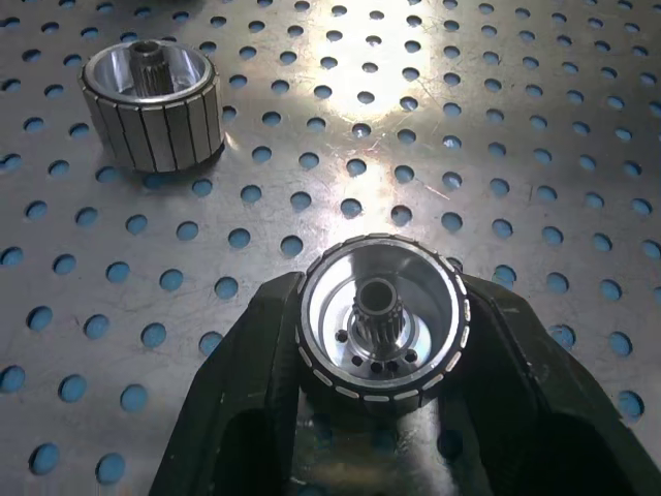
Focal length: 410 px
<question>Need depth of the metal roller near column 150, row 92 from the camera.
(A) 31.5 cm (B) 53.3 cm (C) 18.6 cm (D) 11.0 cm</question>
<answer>D</answer>
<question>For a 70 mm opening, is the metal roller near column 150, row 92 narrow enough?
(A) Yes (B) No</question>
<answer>A</answer>
